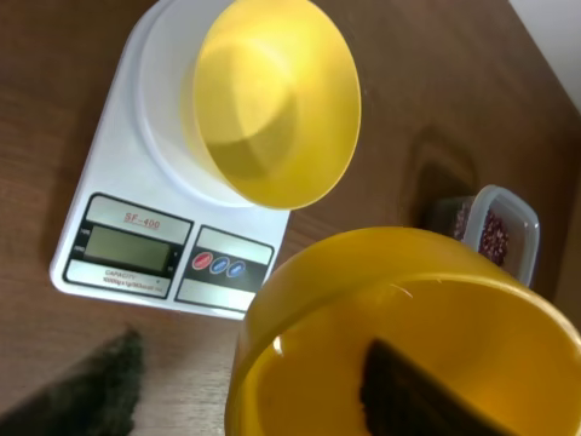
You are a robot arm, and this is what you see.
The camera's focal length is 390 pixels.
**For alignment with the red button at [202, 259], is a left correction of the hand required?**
yes

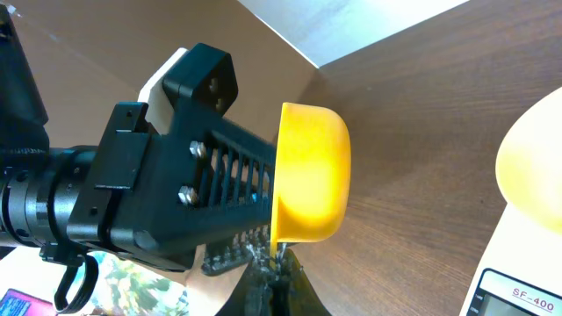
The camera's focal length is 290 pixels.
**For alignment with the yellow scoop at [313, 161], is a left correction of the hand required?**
no

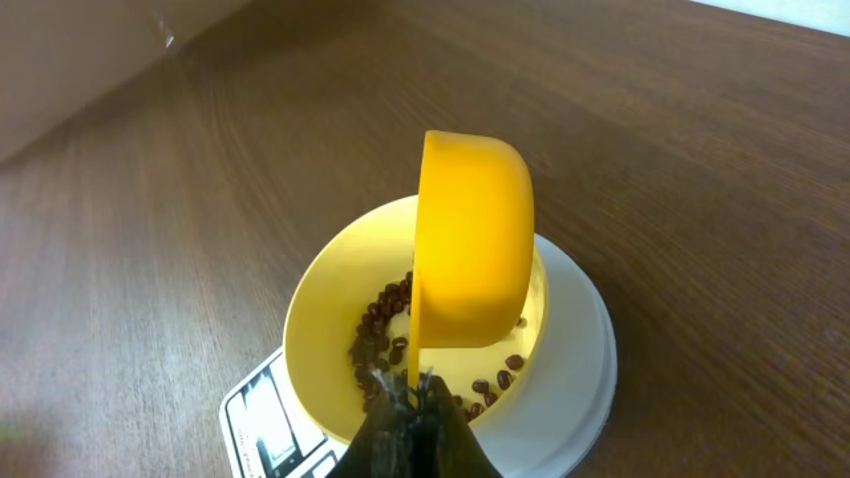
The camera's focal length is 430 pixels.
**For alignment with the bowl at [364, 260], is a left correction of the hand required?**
yes

